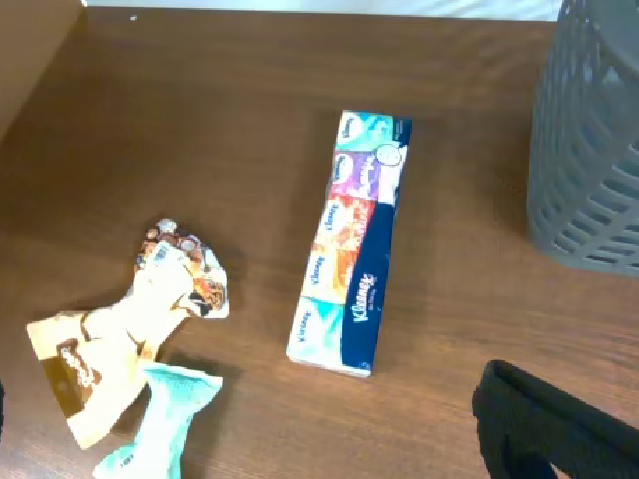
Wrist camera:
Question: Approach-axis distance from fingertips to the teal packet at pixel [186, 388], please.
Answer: About 9.8in.

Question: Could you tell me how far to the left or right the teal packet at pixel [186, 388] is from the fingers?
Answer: Left: 2.6in.

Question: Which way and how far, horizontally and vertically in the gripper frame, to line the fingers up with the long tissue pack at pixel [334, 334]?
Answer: Right: 2.6in, down: 7.2in.

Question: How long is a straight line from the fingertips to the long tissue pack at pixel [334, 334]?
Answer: About 12.3in.

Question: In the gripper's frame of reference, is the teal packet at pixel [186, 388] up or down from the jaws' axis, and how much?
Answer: Down: 10.0in.

